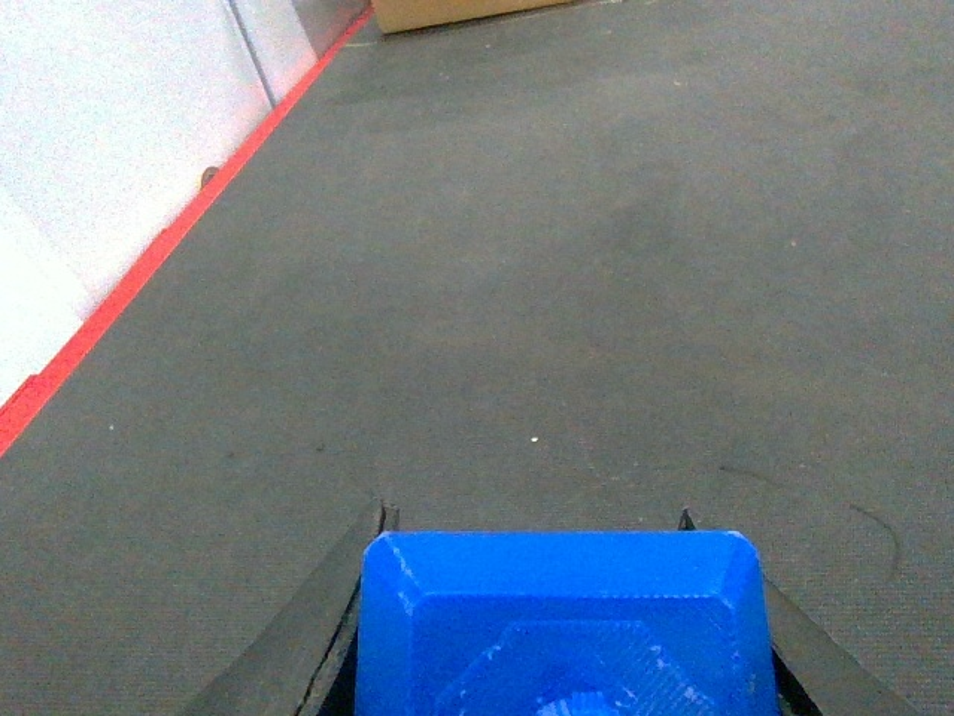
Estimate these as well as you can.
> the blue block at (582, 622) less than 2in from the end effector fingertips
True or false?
true
